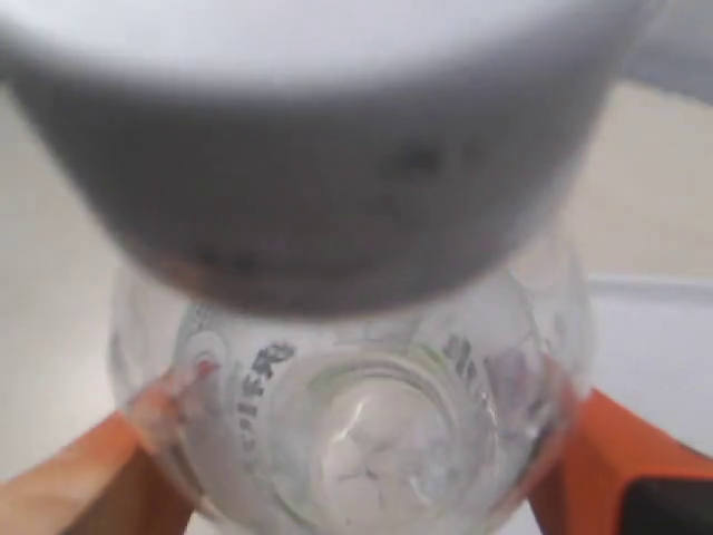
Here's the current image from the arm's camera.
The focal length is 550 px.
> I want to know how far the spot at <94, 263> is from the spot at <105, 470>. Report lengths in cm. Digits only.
46.5
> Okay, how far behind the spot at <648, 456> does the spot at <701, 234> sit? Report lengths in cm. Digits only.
36.4
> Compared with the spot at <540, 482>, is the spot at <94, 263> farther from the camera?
Yes
